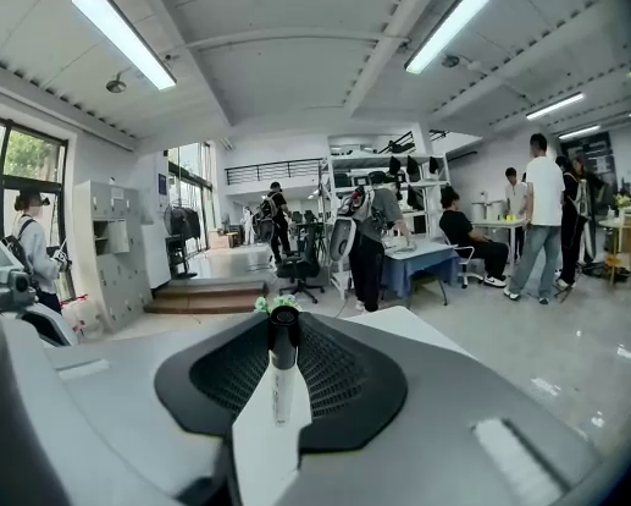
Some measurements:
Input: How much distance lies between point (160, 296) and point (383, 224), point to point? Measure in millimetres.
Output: Approximately 3268 millimetres
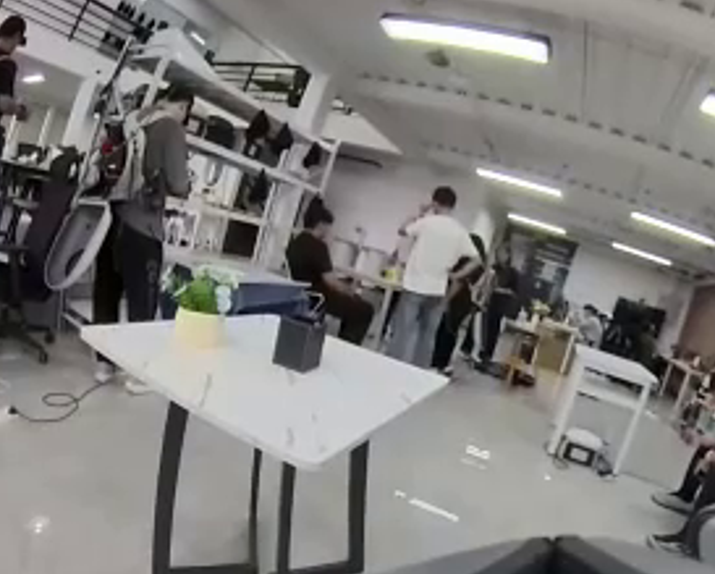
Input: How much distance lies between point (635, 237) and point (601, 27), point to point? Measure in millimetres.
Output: Approximately 3030 millimetres
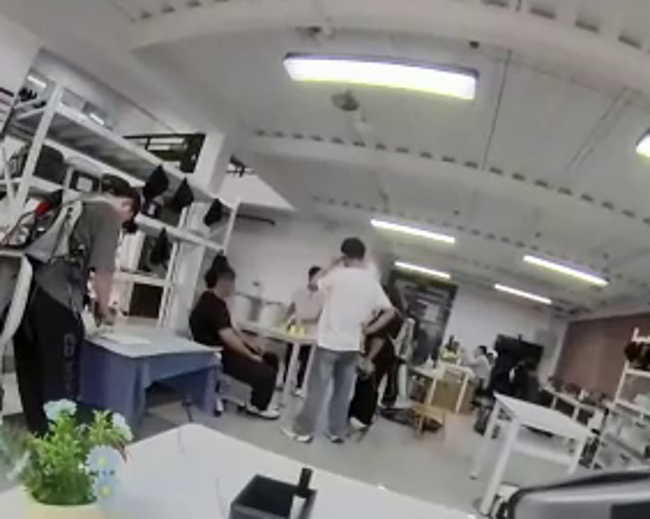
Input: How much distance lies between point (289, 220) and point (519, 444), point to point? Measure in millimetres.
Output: Approximately 4340 millimetres
